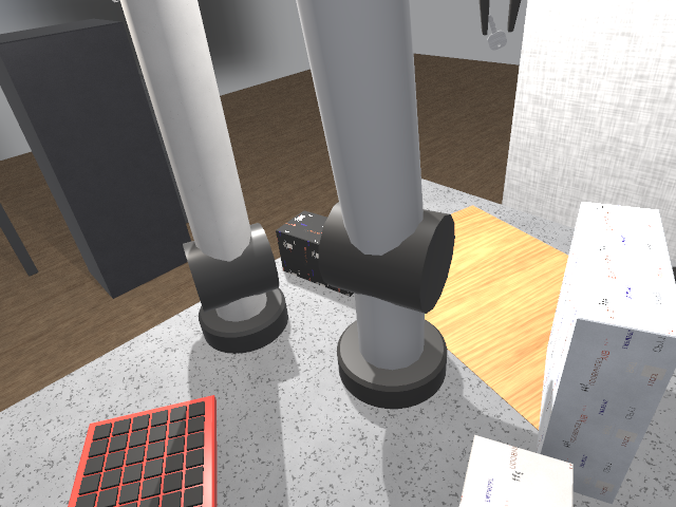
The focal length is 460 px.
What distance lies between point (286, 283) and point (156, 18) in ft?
1.258

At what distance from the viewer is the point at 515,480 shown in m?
0.338

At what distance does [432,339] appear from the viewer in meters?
0.513

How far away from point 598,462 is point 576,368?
0.101 m

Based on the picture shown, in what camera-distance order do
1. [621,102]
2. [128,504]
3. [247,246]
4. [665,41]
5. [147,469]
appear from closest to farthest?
1. [128,504]
2. [147,469]
3. [247,246]
4. [665,41]
5. [621,102]

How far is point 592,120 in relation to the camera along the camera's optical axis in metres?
0.984

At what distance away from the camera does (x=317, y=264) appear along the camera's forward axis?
645 mm

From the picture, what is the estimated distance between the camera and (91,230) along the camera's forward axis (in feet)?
6.572

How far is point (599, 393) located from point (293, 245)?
0.425m

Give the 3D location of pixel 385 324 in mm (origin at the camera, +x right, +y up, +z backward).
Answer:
(45, -69, -449)

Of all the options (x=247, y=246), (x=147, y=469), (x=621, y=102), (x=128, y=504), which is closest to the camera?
(x=128, y=504)

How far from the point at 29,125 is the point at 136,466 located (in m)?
1.802

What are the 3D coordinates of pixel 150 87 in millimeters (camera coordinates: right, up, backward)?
(-173, 154, -429)

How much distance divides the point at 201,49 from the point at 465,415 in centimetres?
43.4

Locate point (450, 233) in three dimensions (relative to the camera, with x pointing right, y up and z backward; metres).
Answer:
(0.105, 0.018, -0.433)

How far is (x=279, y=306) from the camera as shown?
58.2cm

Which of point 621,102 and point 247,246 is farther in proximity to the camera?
point 621,102

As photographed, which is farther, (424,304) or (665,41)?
(665,41)

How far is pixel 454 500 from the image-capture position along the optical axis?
40.2 cm

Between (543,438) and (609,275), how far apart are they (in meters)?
0.149

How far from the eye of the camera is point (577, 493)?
0.398 metres

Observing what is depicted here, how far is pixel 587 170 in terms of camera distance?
40.78 inches
